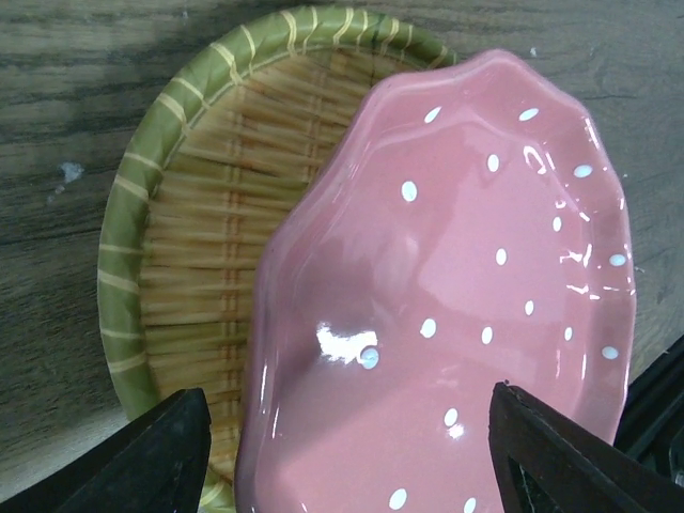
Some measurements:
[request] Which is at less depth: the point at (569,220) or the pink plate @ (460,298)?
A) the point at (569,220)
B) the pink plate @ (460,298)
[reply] B
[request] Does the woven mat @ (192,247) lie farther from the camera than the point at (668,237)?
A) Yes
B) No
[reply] B
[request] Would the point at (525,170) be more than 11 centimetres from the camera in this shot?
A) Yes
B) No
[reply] A
